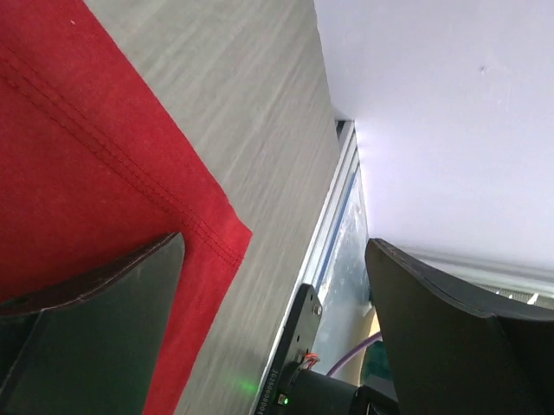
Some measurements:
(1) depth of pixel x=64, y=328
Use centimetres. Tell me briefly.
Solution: The distance from the camera to pixel x=64, y=328 is 7.0 centimetres.
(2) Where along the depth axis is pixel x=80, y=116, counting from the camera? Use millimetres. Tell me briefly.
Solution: The camera sees pixel x=80, y=116 at a depth of 108 millimetres.
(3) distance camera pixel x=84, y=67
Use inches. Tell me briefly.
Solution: The depth of pixel x=84, y=67 is 4.2 inches.
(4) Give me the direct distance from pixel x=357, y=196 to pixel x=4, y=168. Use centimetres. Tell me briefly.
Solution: As the crow flies, pixel x=357, y=196 to pixel x=4, y=168 is 43.1 centimetres.
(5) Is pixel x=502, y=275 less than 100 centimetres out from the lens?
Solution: yes
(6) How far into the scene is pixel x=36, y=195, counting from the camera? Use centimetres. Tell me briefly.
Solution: Pixel x=36, y=195 has a depth from the camera of 9.9 centimetres.
